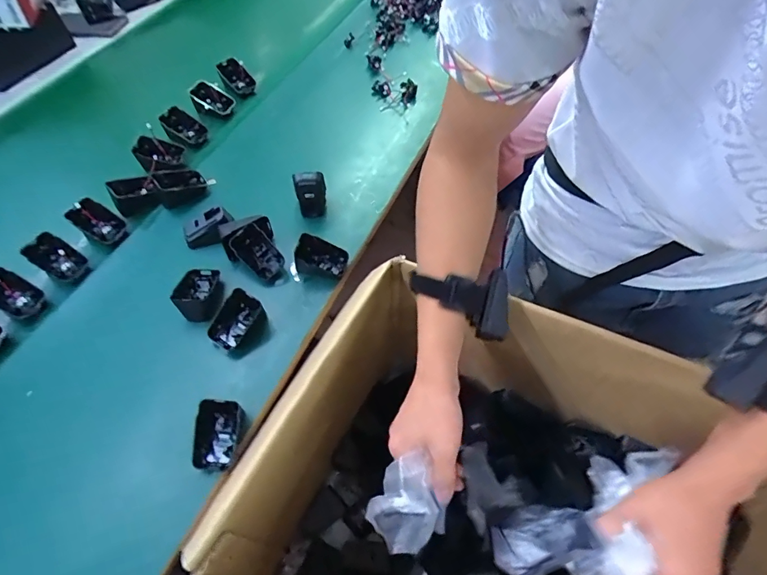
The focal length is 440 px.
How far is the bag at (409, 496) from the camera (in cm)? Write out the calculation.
Edges: (415, 450), (415, 555)
Real span ≈ 9.5 cm
Span in pixels = 555 - 450 = 105 px
Distance = focal length × real span / span in pixels = 440 × 9.5 / 105 = 39.8 cm
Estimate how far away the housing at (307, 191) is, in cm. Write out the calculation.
Edges: (309, 171), (309, 218)
Real span ≈ 6.6 cm
Span in pixels = 218 - 171 = 47 px
Distance = focal length × real span / span in pixels = 440 × 6.6 / 47 = 61.8 cm
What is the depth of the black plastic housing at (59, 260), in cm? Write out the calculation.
Edges: (33, 240), (84, 277)
Real span ≈ 8.3 cm
Span in pixels = √((84 - 33)² + (277 - 240)²) = 63 px
Distance = focal length × real span / span in pixels = 440 × 8.3 / 63 = 58.0 cm
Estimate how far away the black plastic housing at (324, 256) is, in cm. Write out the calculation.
Edges: (294, 250), (347, 267)
Real span ≈ 7.3 cm
Span in pixels = √((347 - 294)² + (267 - 250)²) = 56 px
Distance = focal length × real span / span in pixels = 440 × 7.3 / 56 = 57.4 cm
